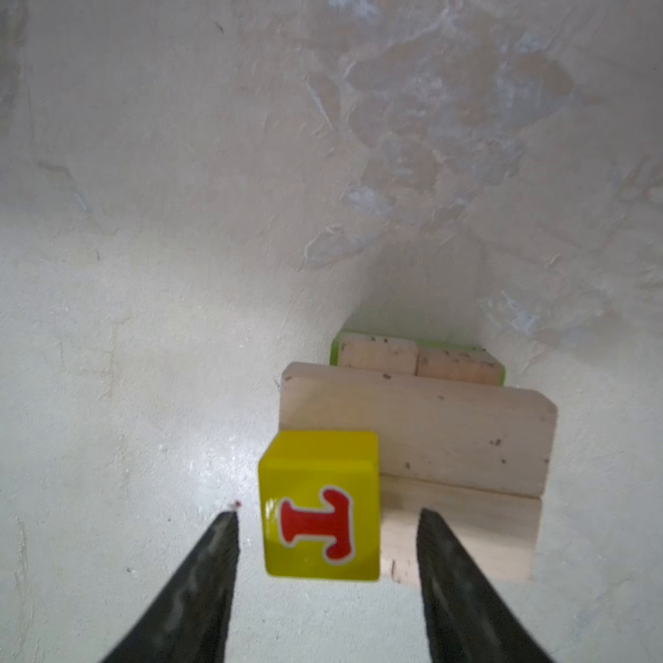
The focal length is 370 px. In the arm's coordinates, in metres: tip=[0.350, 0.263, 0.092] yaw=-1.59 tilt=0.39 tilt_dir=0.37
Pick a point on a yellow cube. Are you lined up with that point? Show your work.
Yellow cube: at (318, 468)
Where the gripper would land: (324, 539)
Error right in the image ≈ 0.000 m
Error up in the image ≈ 0.020 m
Image right, in the arm's axes = (cos(yaw), sin(yaw)) = (cos(-1.59), sin(-1.59)) = (-0.019, -1.000)
Image up, in the arm's axes = (-sin(yaw), cos(yaw)) = (1.000, -0.019)
Move = error right × image right + error up × image up = 0.000 × (-0.019, -1.000) + 0.020 × (1.000, -0.019) = (0.020, 0.000) m
Goal = tip + move = (0.350, 0.263) + (0.020, 0.000) = (0.370, 0.263) m
Distance to move = √(0.020² + 0.000²) = 0.02000 m
Lined up (within 0.02 m)? 0.02000 ≥ 0.02, so no
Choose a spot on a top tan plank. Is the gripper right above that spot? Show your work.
Top tan plank: at (462, 433)
Where the gripper would land: (324, 539)
Error right in the image ≈ 0.036 m
Error up in the image ≈ 0.022 m
Image right, in the arm's axes = (cos(yaw), sin(yaw)) = (cos(-1.59), sin(-1.59)) = (-0.019, -1.000)
Image up, in the arm's axes = (-sin(yaw), cos(yaw)) = (1.000, -0.019)
Move = error right × image right + error up × image up = 0.036 × (-0.019, -1.000) + 0.022 × (1.000, -0.019) = (0.021, -0.036) m
Goal = tip + move = (0.350, 0.263) + (0.021, -0.036) = (0.371, 0.227) m
Distance to move = √(0.021² + (-0.036)²) = 0.042 m
Lined up (within 0.02 m)? 0.042 ≥ 0.02, so no
